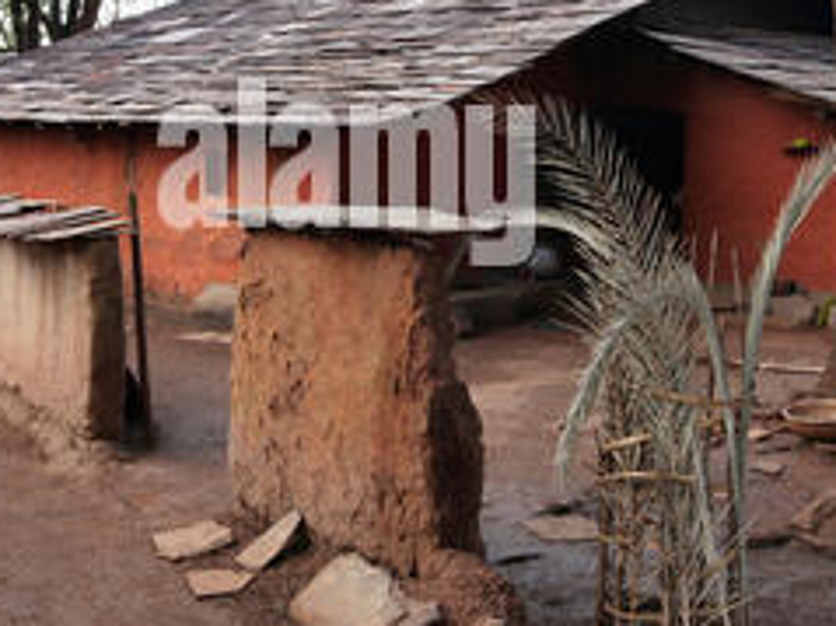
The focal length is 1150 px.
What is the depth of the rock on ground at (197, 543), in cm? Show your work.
Edges: (154, 550), (233, 531)
Real span ≈ 38.1 cm
Span in the image = sqrt((233 - 154)^2 + (550 - 531)^2) = 81 px
Depth = focal length * real span / span in the image = 1150 * 38.1 / 81 = 540.9 cm
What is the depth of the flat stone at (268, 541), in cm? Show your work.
Edges: (239, 567), (301, 515)
Real span ≈ 35.5 cm
Span in the image = sqrt((301 - 239)^2 + (567 - 515)^2) = 81 px
Depth = focal length * real span / span in the image = 1150 * 35.5 / 81 = 504.0 cm
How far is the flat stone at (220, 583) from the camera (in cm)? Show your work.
Edges: (186, 578), (254, 578)
Real span ≈ 29.5 cm
Span in the image = 254 - 186 = 68 px
Depth = focal length * real span / span in the image = 1150 * 29.5 / 68 = 498.9 cm
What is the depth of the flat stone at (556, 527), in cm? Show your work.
Edges: (526, 529), (597, 527)
Real span ≈ 36.3 cm
Span in the image = sqrt((597 - 526)^2 + (529 - 527)^2) = 71 px
Depth = focal length * real span / span in the image = 1150 * 36.3 / 71 = 588.0 cm
